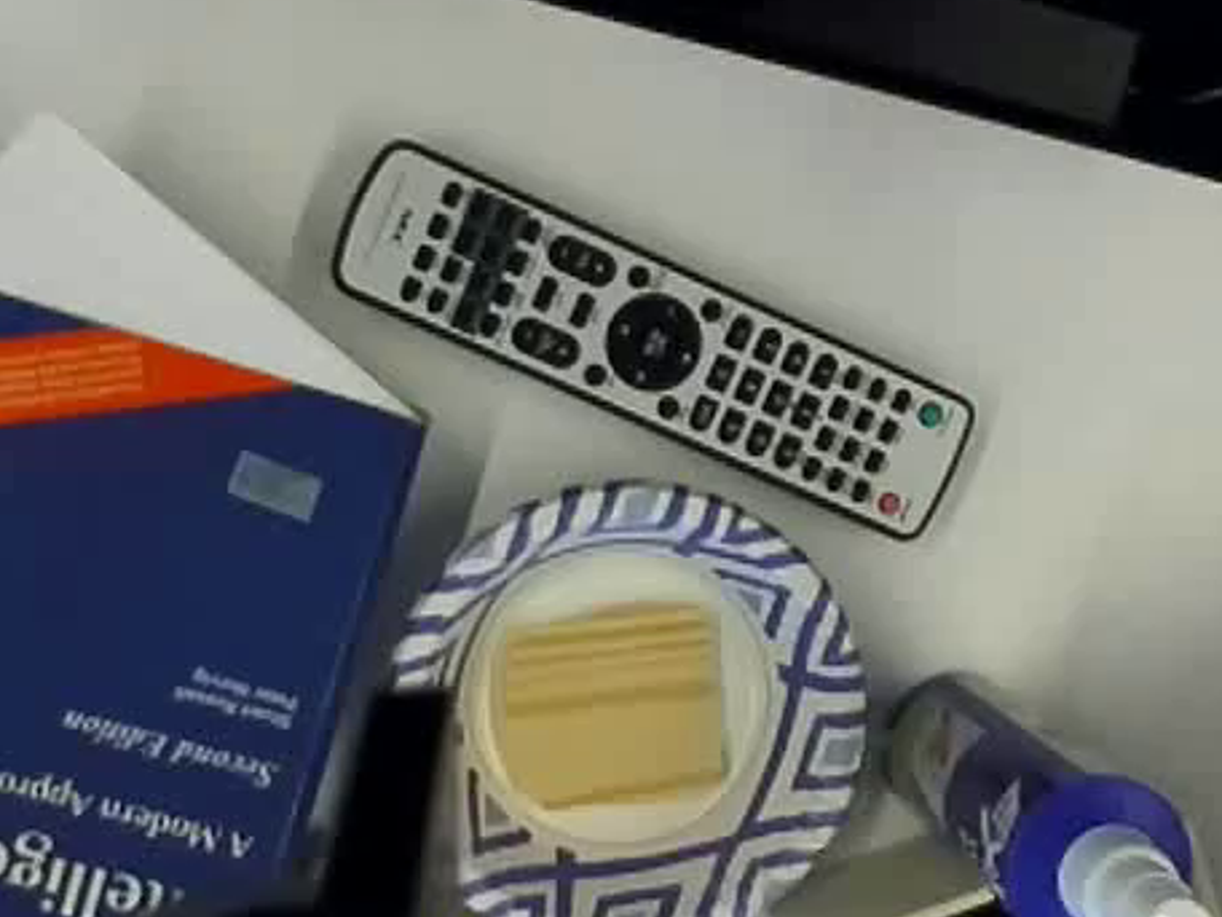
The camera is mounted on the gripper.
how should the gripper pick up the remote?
grip across its narrow width, near the middle
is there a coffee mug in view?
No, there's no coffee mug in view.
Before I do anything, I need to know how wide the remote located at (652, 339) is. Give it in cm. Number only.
4.9
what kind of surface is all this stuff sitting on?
a plain white tabletop
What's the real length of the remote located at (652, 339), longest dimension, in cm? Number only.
20.6
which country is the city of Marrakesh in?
Morocco
